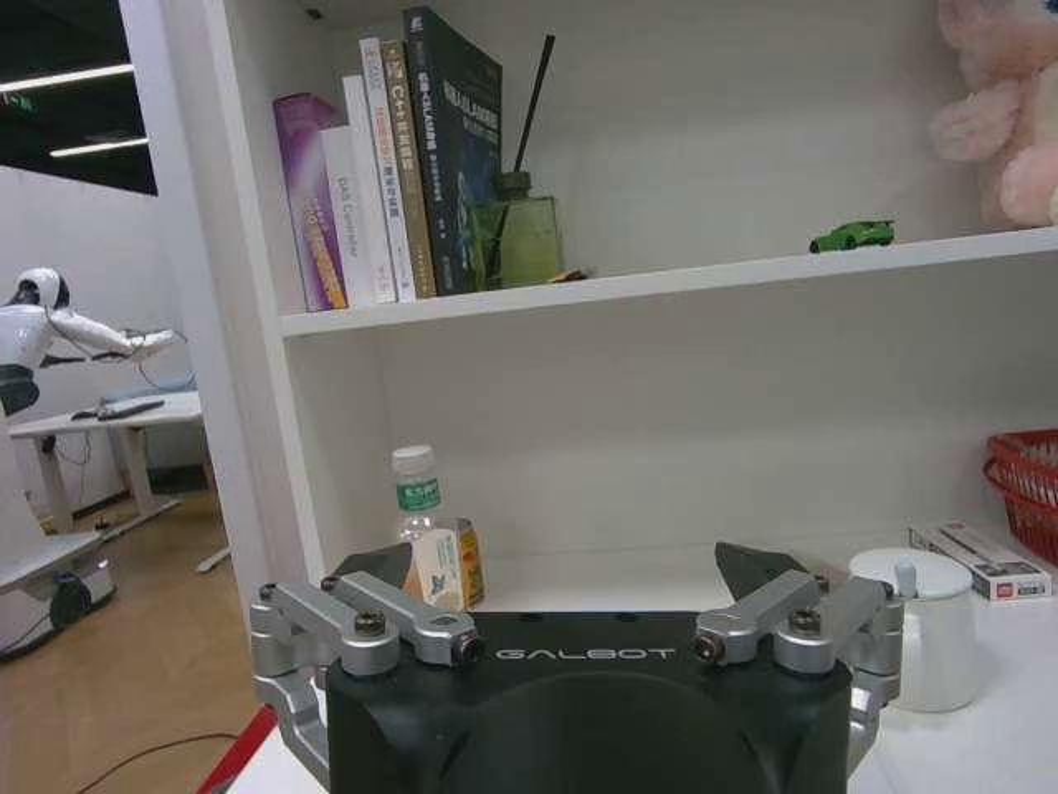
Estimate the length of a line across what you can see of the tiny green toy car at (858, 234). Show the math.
Actual span ≈ 7.2 cm
Edge pixels: (812, 240), (895, 230)
Apparent span = √((895 - 812)² + (240 - 230)²) = 84 px
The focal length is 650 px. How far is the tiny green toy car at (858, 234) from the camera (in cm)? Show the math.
Distance = focal length × actual span / apparent span = 650 × 7.2 / 84 = 55.7 cm
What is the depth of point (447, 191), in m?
0.609
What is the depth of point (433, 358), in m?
0.828
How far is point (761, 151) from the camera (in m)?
0.739
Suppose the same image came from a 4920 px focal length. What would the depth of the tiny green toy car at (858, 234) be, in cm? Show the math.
Distance = focal length × actual span / apparent span = 4920 × 7.2 / 84 = 421.7 cm
